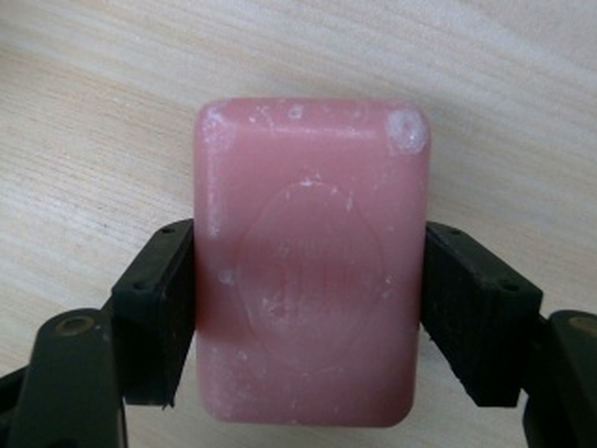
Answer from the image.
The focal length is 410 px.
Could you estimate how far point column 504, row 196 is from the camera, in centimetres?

12.3

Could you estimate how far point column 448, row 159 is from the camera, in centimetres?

12.3

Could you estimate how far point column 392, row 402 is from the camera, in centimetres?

8.7

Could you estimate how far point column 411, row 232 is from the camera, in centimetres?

8.2

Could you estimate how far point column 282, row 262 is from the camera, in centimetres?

8.1

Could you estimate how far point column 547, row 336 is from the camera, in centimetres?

7.0

